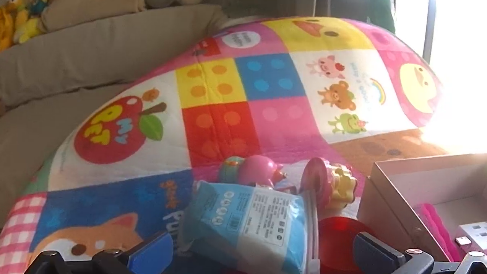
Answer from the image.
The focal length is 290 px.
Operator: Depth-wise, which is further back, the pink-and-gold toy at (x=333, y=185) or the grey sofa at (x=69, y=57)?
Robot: the grey sofa
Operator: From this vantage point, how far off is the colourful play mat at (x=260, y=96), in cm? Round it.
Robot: about 43cm
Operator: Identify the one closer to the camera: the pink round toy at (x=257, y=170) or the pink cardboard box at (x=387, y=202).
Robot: the pink cardboard box
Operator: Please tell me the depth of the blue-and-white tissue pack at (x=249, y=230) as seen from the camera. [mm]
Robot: about 209mm
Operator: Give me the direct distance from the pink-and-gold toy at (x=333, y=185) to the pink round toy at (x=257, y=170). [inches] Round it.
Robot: about 3in
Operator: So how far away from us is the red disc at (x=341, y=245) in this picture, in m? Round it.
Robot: about 0.24m
